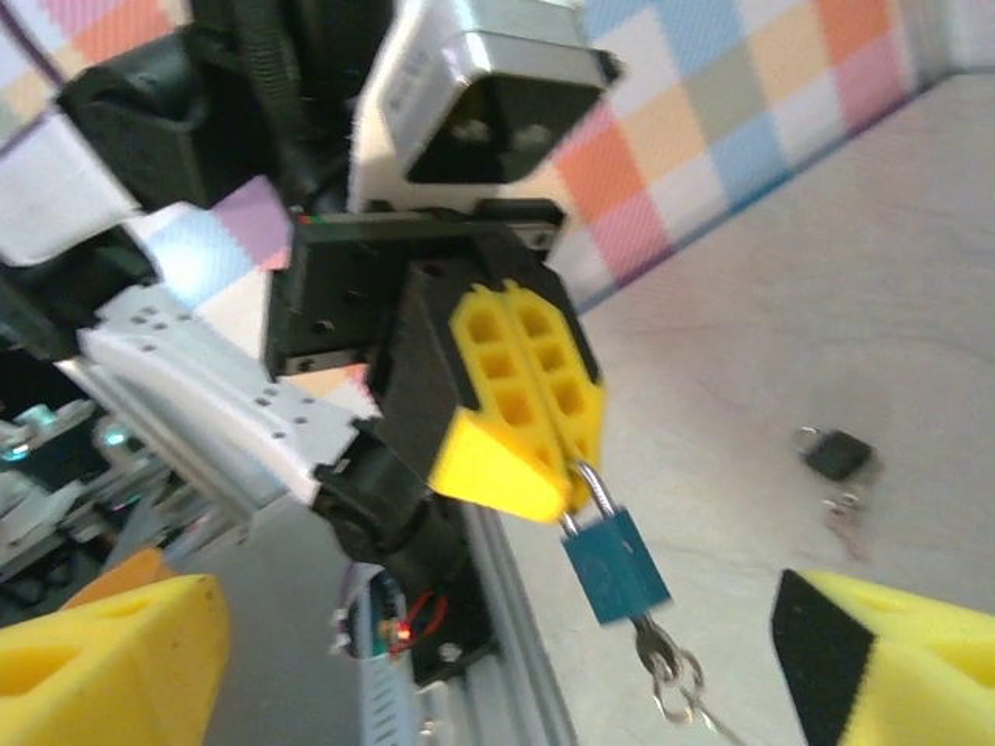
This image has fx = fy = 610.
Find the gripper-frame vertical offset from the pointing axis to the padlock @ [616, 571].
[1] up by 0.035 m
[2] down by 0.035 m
[2] down by 0.035 m

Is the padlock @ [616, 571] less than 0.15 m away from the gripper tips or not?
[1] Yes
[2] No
[1] Yes

